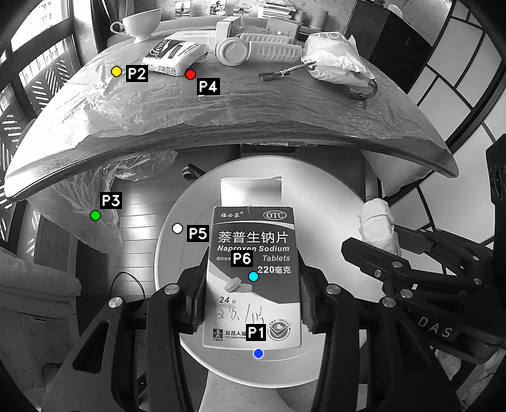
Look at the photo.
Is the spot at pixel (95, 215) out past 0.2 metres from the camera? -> yes
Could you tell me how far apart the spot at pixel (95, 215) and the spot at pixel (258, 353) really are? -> 0.419 metres
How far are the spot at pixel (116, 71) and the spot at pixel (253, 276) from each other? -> 0.295 metres
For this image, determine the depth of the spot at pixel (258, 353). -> 0.196 metres
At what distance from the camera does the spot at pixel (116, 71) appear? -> 0.167 metres
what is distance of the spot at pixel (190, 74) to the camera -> 0.161 metres
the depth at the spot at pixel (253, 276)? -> 0.088 metres
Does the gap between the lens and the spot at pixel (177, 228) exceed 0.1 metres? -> yes
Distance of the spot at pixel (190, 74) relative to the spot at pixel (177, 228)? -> 0.170 metres
